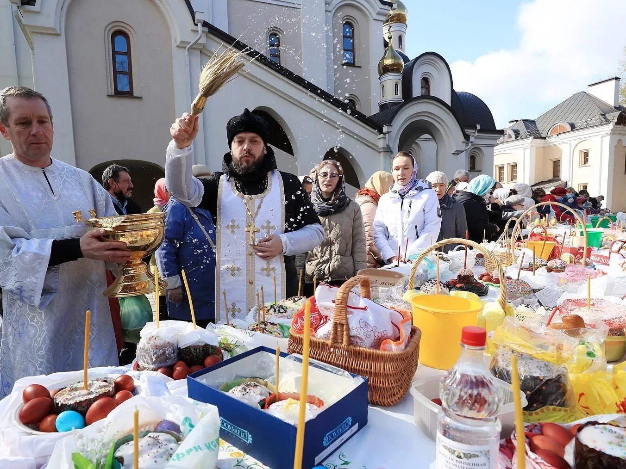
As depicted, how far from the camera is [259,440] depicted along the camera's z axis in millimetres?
1004

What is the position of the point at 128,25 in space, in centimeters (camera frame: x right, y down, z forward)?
(-469, -531, 984)

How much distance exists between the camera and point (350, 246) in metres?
3.69

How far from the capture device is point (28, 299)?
1.73 meters

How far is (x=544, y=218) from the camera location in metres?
6.57

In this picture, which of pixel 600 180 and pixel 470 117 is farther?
pixel 600 180

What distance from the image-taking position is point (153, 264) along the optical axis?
366 cm

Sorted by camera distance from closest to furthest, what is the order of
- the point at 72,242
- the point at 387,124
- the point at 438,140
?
1. the point at 72,242
2. the point at 387,124
3. the point at 438,140

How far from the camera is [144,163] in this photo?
1107 centimetres

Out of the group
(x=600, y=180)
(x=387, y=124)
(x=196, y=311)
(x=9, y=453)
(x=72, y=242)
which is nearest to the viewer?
(x=9, y=453)

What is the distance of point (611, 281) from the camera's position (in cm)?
227

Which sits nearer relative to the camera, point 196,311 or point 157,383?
point 157,383

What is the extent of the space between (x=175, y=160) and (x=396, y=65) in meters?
16.7

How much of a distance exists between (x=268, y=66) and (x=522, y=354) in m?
10.2

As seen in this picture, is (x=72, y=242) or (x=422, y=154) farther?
(x=422, y=154)

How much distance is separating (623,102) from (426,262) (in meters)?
28.3

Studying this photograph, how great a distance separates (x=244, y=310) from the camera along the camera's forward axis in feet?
9.03

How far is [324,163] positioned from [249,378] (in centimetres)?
273

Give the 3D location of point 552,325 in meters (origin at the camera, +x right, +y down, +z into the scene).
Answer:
(0.93, 0.36, 1.55)

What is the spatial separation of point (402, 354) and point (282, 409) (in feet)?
1.36

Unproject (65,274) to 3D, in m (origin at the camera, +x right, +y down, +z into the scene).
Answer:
(-1.25, 0.20, 1.95)

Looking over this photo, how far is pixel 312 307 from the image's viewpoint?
4.89 feet

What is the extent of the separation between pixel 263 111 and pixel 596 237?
8777mm
